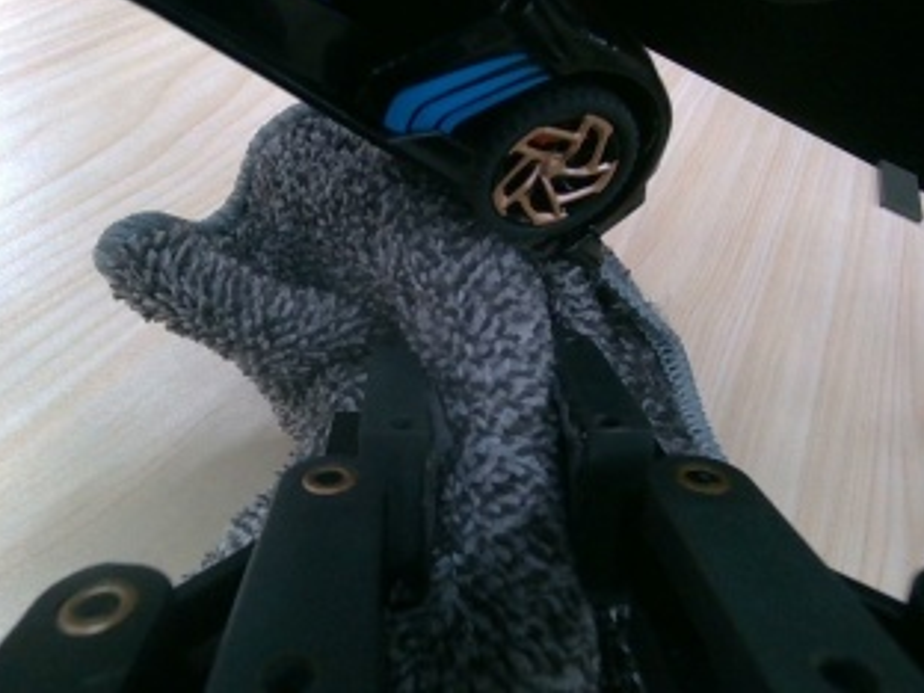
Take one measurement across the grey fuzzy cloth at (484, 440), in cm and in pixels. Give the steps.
Physical span ≈ 8.8 cm
Edges: (264, 130), (620, 632)
Span in the image = sqrt((620 - 264)^2 + (632 - 130)^2) = 615 px
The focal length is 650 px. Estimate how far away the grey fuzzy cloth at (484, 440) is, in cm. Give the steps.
Depth = focal length * physical span / span in the image = 650 * 8.8 / 615 = 9.3 cm
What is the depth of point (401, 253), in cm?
9.4
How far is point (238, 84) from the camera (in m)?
0.255
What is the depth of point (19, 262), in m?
0.181
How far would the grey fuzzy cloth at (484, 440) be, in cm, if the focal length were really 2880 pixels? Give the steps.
Depth = focal length * physical span / span in the image = 2880 * 8.8 / 615 = 41.2 cm
